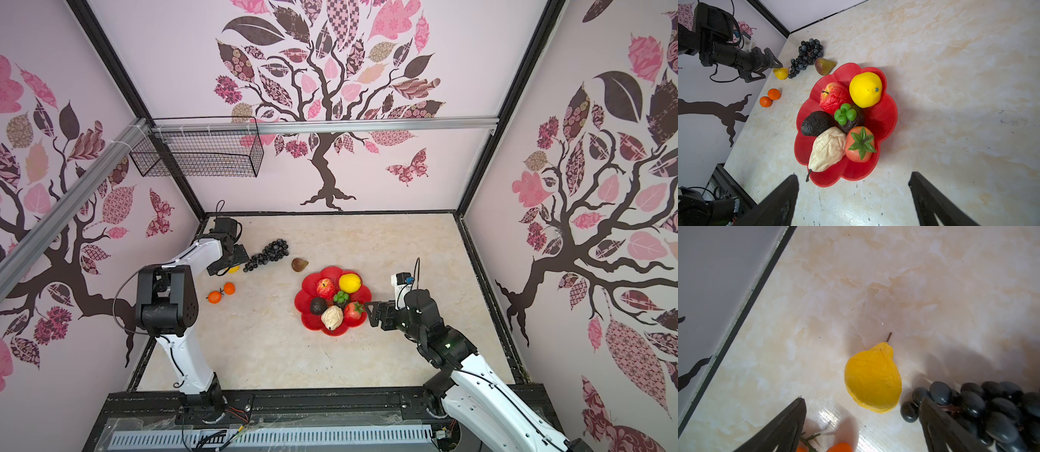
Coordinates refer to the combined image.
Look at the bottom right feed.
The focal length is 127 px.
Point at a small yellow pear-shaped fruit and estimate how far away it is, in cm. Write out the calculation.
Location: (872, 378)
Edge pixels: (846, 388), (899, 373)
Span in the image = sqrt((899 - 846)^2 + (388 - 373)^2) = 55 px
Actual span ≈ 4.5 cm
Distance = focal length * actual span / span in the image = 127 * 4.5 / 55 = 10.4 cm
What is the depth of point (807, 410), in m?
0.152
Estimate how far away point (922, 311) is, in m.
0.139
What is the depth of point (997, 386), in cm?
11.5
